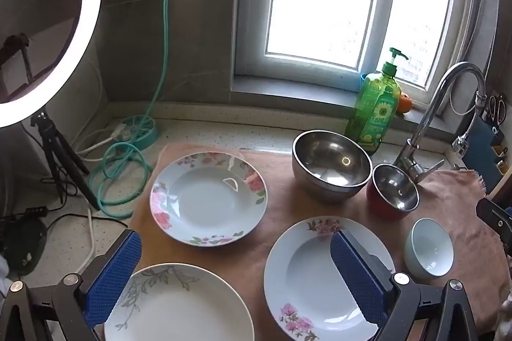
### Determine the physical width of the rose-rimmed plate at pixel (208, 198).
around 178 mm

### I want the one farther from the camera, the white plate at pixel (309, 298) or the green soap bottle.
the green soap bottle

